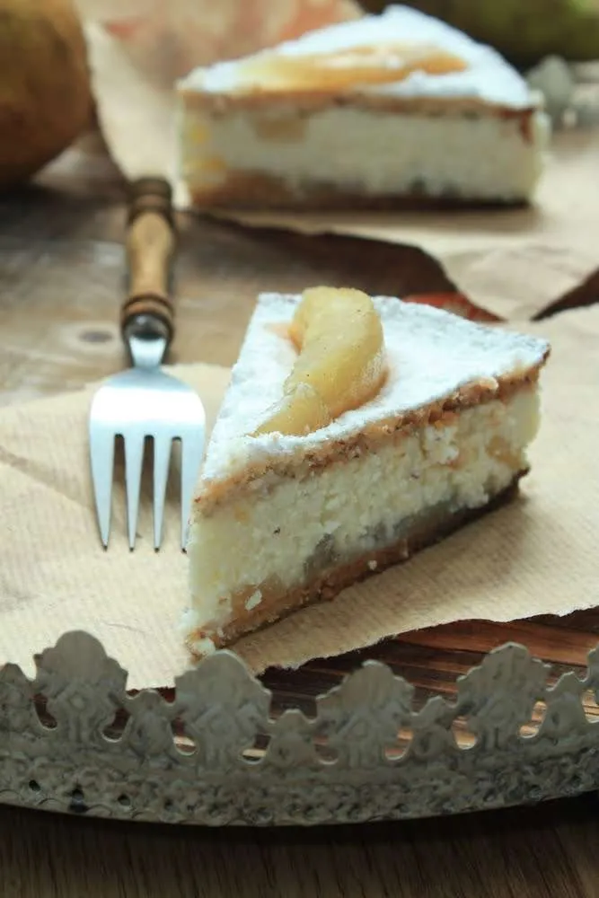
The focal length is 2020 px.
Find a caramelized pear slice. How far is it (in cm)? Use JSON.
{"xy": [330, 361], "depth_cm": 43.2}
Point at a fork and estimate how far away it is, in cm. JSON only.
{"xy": [145, 380], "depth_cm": 49.3}
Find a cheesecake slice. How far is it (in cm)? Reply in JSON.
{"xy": [351, 460], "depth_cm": 43.1}
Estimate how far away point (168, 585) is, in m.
0.429
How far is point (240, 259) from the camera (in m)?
0.616
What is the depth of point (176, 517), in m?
0.454
